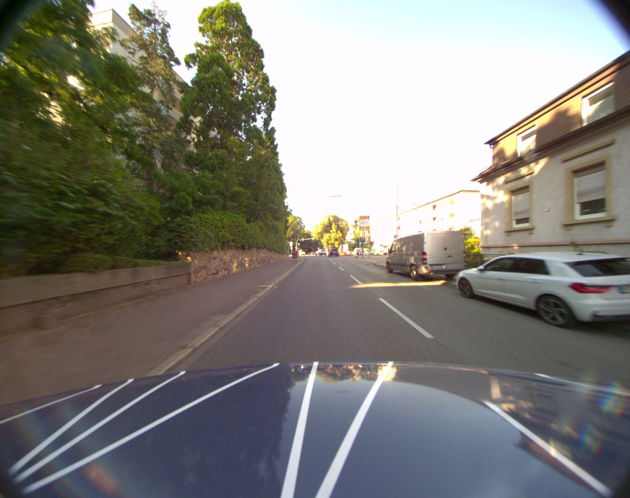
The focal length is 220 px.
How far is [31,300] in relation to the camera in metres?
3.81

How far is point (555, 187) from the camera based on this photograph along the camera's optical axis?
9.43 meters

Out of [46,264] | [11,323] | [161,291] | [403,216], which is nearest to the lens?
[11,323]

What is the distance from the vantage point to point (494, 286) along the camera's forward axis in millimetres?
5824

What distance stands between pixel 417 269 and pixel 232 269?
9.76m

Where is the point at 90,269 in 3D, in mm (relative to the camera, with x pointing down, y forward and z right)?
(385, 4659, -4757)

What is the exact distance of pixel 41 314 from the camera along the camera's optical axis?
3.98m

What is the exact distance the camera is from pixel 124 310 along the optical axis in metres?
5.66

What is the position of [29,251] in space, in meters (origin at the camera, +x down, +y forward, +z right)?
(0.00, 3.95, -5.13)

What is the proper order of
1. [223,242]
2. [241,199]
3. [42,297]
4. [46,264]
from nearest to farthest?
1. [42,297]
2. [46,264]
3. [223,242]
4. [241,199]

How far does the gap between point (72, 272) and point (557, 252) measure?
15854mm

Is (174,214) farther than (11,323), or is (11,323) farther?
(174,214)

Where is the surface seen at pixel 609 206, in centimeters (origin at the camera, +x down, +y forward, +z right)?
(-154, 763, 1012)

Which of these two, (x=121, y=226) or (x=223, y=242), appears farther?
(x=223, y=242)

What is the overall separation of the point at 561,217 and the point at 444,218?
41.2 meters

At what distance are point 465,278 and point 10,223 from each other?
1008 cm

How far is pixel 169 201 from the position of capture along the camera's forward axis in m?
12.4

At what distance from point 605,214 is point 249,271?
1653 cm

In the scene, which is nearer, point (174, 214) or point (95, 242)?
point (95, 242)

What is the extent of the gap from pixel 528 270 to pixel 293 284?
27.3ft

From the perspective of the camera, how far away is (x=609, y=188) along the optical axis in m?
7.64

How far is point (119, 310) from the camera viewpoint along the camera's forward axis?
18.1ft

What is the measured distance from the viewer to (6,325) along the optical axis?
3533mm
